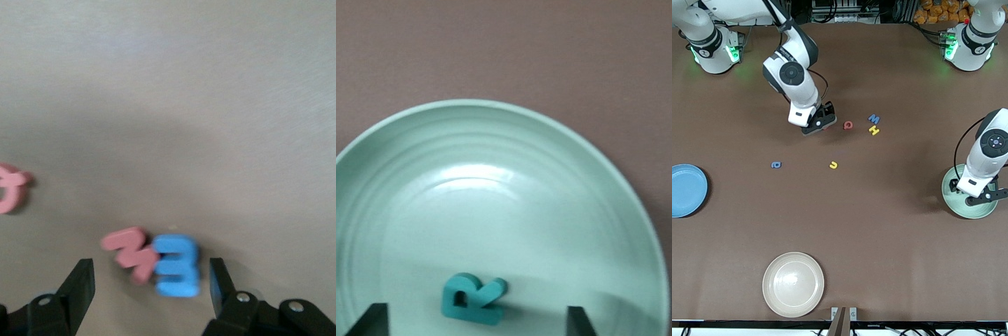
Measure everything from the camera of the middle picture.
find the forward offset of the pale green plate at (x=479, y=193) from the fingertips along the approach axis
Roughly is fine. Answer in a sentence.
Depth-wise, along the approach, the pale green plate at (x=479, y=193) lies in front of the fingers by 3 cm.
